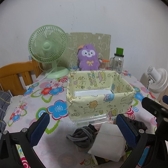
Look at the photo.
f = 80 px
The distance from the camera to the spot at pixel (48, 80) comes out to 45.1 cm.
The distance from the camera to the spot at pixel (106, 122) comes out to 20.9 cm.
The distance from the camera to the spot at pixel (34, 50) comes out to 33.8 cm.
